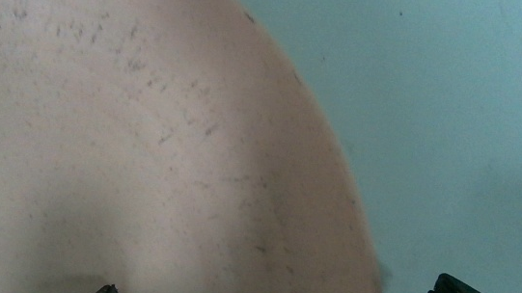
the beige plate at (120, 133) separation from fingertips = 6 cm
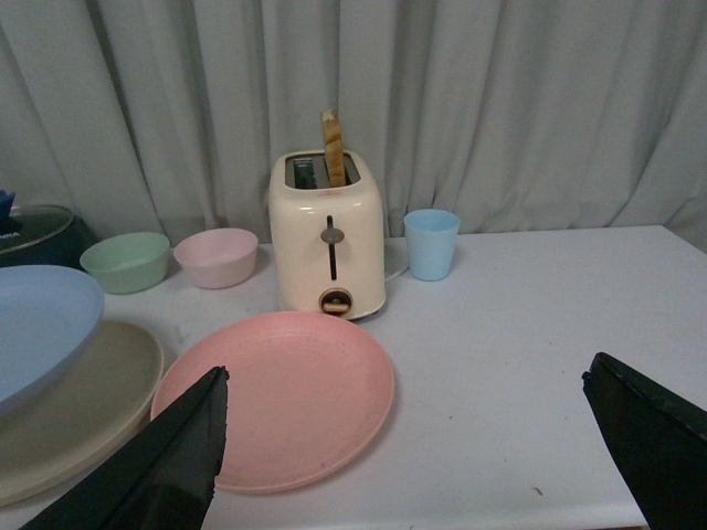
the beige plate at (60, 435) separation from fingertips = 44 cm
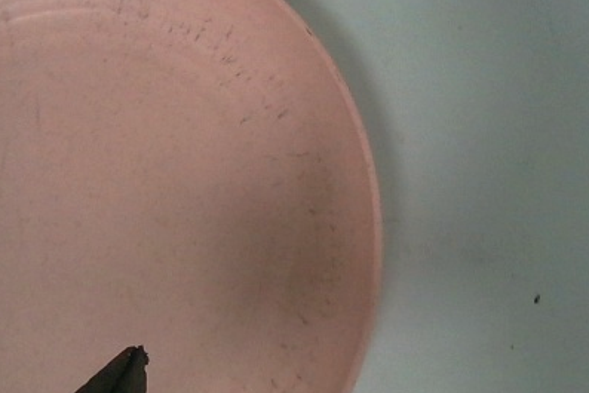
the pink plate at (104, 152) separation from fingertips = 15 cm
